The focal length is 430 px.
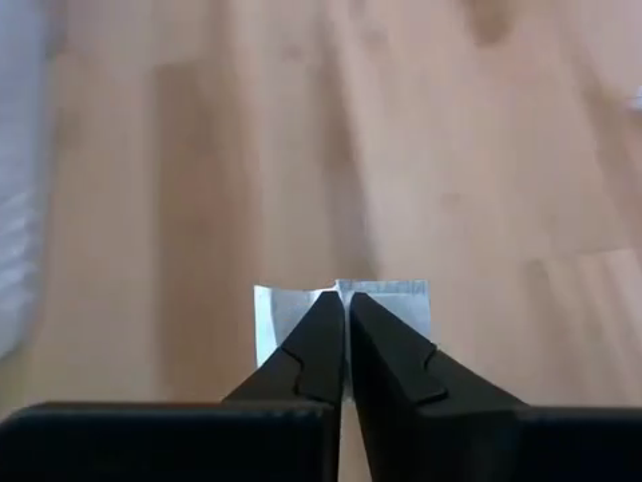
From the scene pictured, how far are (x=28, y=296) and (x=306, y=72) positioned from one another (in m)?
0.146

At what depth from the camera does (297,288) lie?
0.526 ft

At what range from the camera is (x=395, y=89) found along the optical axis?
0.180 meters

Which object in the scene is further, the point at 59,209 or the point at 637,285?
the point at 59,209

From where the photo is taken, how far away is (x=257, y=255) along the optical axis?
6.50 inches

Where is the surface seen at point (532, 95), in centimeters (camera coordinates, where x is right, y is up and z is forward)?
(8.4, 5.7, 17.4)

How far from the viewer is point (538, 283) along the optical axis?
0.503 ft

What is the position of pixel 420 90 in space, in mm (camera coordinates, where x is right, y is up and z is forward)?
(41, 62, 179)

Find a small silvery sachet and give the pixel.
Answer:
(409, 301)

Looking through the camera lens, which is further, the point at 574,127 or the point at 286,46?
the point at 286,46

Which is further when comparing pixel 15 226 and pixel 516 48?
pixel 516 48

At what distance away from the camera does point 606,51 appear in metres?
0.176

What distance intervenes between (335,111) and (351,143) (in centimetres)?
1.6

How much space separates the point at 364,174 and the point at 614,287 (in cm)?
9.6

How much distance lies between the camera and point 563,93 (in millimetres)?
173

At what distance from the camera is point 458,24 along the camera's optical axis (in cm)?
18.6

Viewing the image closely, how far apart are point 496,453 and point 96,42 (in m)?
0.234

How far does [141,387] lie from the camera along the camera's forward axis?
15.4 cm
